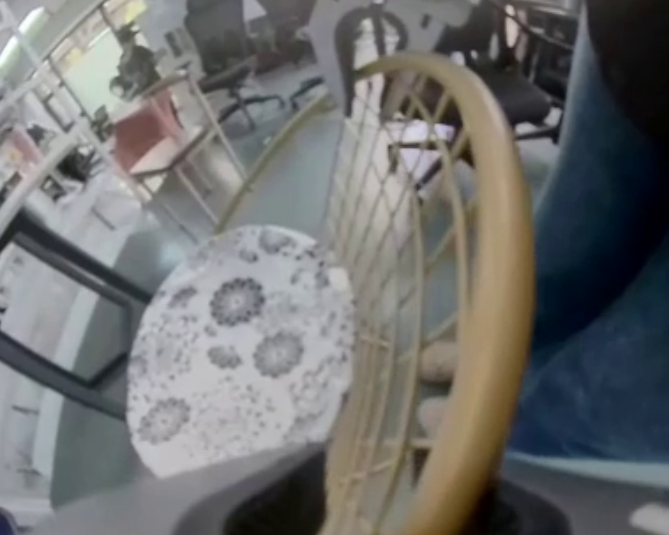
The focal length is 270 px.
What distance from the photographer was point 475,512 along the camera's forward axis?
48 millimetres

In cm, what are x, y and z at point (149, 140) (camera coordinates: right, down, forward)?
(-148.9, -105.7, 190.0)

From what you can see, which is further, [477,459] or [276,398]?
[276,398]

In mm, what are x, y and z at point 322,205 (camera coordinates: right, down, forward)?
(-61, -297, 1286)

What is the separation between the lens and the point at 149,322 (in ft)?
1.399

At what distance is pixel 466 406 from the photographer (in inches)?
2.20

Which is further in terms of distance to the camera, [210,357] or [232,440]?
[210,357]

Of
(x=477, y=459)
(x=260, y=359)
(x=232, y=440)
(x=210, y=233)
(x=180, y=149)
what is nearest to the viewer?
(x=477, y=459)

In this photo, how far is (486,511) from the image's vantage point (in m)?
0.048

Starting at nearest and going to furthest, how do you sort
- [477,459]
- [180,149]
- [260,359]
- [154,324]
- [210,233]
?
[477,459], [260,359], [154,324], [180,149], [210,233]

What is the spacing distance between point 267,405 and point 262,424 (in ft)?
0.084

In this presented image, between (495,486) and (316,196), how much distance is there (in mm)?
1357

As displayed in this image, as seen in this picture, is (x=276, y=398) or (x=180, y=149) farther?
(x=180, y=149)

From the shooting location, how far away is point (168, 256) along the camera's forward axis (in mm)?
1368

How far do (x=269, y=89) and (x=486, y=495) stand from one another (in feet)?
10.531

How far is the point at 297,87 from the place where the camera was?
233.8cm

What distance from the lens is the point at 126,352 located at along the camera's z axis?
985 millimetres

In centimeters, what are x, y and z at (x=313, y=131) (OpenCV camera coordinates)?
(-15.4, -92.8, 176.6)

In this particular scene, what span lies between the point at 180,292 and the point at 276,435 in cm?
31.3

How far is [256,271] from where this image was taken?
42.1 centimetres

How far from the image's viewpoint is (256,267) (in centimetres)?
42.3

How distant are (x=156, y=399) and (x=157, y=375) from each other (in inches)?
1.64

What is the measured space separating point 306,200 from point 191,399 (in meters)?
1.131
